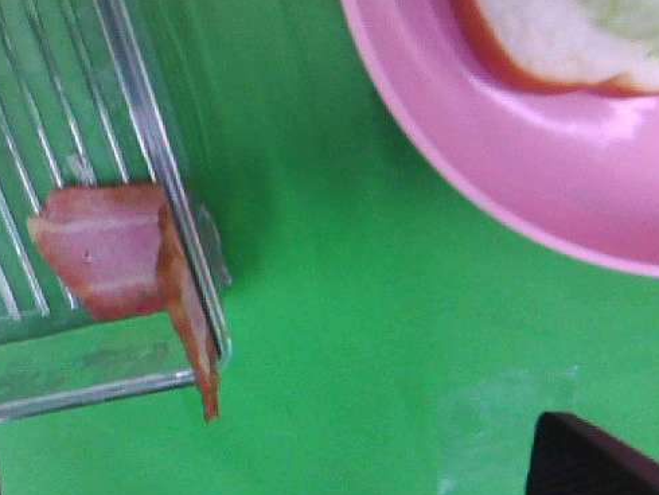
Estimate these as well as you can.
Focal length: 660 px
[request] Swinging the camera to the right, is the bread at pixel (544, 43) lost from view earlier or later than the middle of the current shot?
[reply] Later.
[request] To reach the bread at pixel (544, 43) from the image centre, should the gripper move away from or towards the image's left edge?
[reply] Away from.
